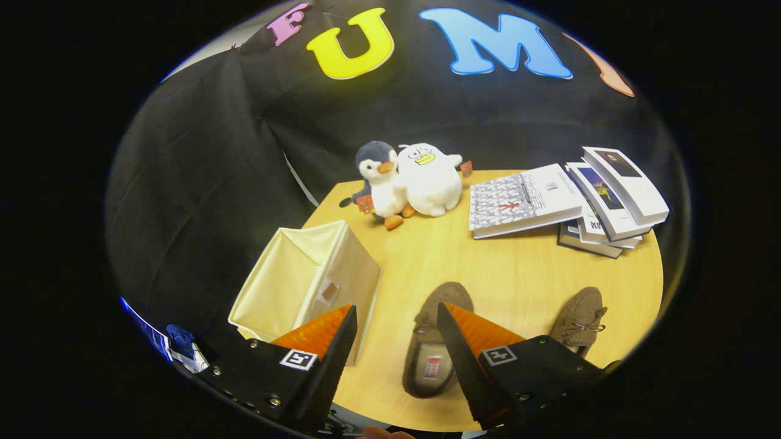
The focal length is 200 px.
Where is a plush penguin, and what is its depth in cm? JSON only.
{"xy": [381, 183], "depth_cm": 45.9}
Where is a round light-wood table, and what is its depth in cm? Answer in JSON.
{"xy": [488, 268], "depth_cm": 34.8}
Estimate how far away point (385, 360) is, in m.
0.28
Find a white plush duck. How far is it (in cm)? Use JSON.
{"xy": [430, 180], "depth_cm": 43.0}
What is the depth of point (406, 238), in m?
0.48
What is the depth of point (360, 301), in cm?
33.1
